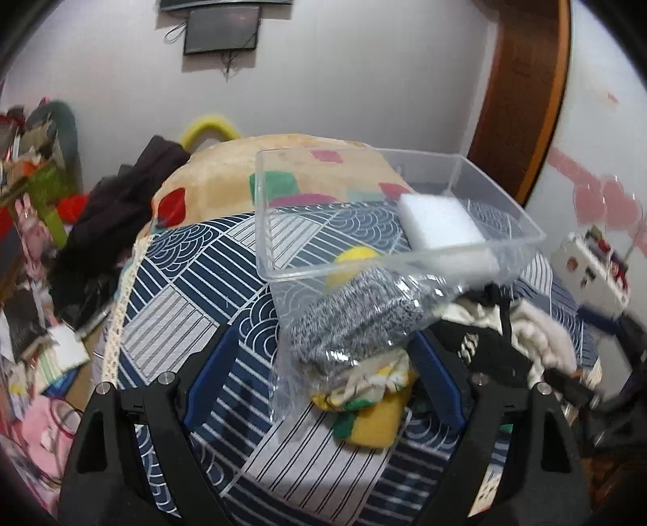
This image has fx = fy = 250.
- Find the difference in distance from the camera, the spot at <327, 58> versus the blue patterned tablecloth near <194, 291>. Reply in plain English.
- 92.9 centimetres behind.
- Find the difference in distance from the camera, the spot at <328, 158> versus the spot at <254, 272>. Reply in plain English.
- 3.5 centimetres behind.
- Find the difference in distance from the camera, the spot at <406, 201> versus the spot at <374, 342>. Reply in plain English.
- 14.6 centimetres behind.
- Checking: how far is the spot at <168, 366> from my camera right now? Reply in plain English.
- It's 14.4 centimetres away.
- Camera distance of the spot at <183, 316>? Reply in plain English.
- 17.3 centimetres or so.
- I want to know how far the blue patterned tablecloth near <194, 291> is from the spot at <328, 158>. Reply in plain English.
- About 18.5 centimetres apart.
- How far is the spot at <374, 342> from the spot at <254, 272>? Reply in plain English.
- I'd say 13.6 centimetres.
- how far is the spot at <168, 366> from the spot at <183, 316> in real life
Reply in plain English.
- Around 4.4 centimetres.
